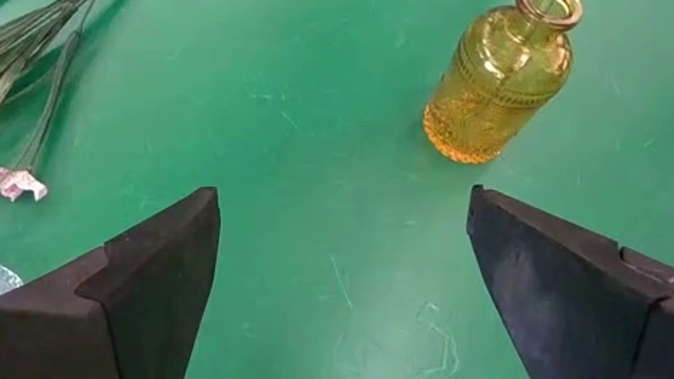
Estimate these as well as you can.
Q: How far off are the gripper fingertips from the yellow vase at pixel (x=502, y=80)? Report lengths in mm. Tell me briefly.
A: Measured from the fingertips, the yellow vase at pixel (x=502, y=80) is 186mm away.
